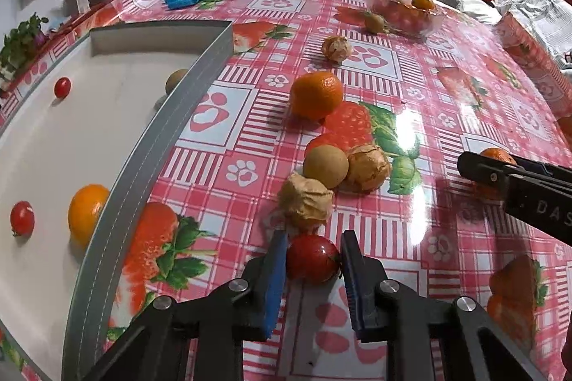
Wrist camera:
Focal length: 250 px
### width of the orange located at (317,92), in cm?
I'd say 3.6 centimeters.

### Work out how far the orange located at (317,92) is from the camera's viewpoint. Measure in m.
Somewhere near 0.158 meters.

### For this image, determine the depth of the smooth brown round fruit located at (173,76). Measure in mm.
Maybe 157 millimeters.

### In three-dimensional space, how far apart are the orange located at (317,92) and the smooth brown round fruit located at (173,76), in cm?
10.8 centimeters

